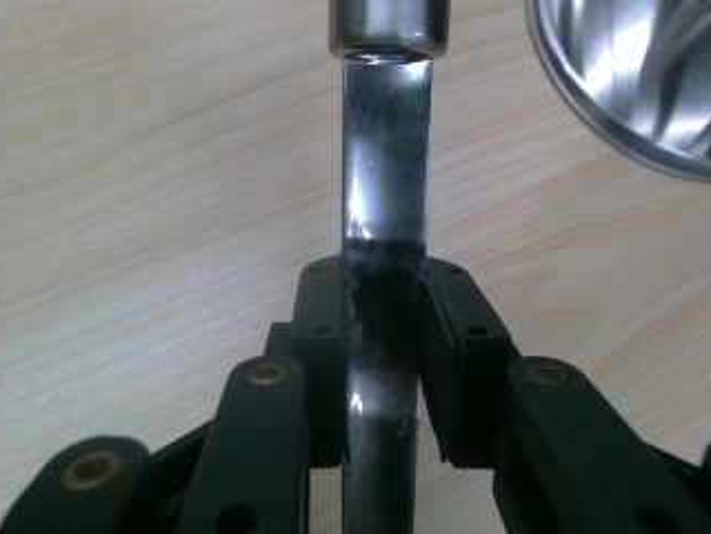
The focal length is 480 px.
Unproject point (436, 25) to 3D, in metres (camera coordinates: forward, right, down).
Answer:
(0.084, 0.014, -0.042)

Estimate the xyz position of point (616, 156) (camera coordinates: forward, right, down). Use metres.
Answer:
(0.203, 0.108, -0.045)

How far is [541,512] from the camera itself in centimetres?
6.6

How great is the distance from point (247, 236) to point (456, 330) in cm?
10.6

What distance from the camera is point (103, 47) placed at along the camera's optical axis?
6.90 inches

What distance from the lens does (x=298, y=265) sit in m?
0.168

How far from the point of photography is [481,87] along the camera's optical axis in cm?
20.0

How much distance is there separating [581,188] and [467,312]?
13.8 centimetres

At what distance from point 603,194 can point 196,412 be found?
0.174 metres

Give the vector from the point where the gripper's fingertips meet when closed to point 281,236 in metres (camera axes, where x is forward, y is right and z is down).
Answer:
(0.056, -0.031, -0.018)

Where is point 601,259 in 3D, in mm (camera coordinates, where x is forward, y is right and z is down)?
(190, 95, -3)

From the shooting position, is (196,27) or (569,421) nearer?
(569,421)

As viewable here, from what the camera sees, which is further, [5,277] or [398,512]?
[5,277]

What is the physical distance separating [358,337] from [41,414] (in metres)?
0.114

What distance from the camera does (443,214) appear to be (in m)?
0.183

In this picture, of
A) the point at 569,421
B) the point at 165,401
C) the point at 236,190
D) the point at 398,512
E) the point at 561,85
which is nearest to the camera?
the point at 569,421

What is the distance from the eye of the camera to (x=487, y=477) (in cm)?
16.2

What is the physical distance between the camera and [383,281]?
0.305 ft

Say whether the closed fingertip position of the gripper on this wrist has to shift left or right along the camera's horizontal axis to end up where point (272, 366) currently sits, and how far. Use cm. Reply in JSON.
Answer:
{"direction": "left", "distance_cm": 1.8}

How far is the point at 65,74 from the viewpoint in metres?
0.170

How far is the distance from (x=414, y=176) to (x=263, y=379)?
46mm

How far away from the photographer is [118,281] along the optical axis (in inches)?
6.16

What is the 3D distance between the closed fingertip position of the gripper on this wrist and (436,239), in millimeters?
73

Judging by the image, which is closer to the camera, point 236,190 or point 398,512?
point 398,512

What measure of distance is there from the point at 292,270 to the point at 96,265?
0.213ft

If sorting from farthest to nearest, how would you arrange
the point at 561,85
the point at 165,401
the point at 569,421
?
the point at 561,85 > the point at 165,401 > the point at 569,421

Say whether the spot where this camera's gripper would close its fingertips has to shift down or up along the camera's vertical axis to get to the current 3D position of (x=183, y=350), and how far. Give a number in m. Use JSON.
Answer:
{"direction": "down", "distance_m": 0.020}
